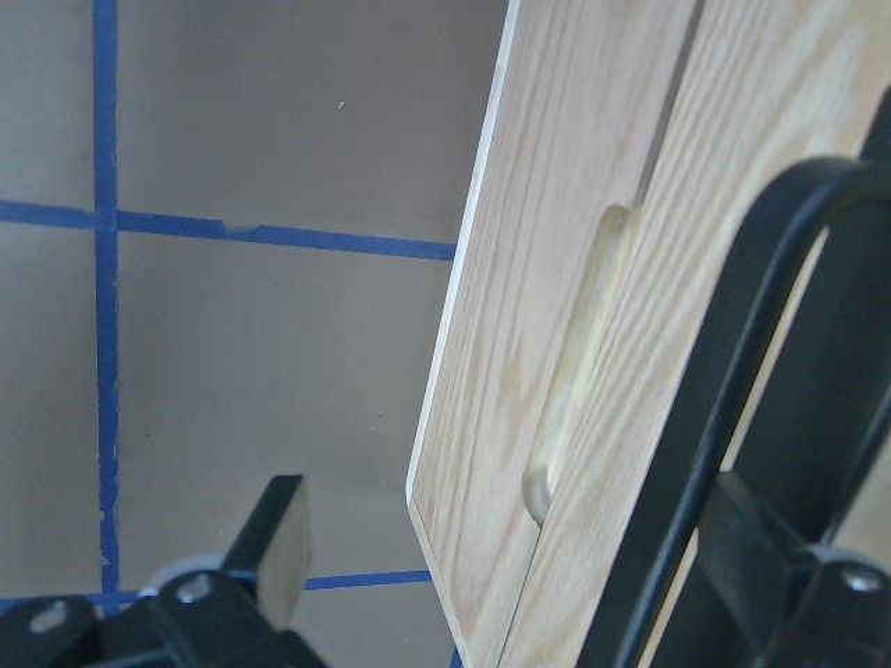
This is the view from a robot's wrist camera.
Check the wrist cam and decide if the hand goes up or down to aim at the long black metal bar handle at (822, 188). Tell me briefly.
Camera frame says up.

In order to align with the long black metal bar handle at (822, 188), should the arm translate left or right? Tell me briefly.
Easy: right.

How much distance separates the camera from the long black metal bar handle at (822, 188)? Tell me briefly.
11.4 cm from the camera.

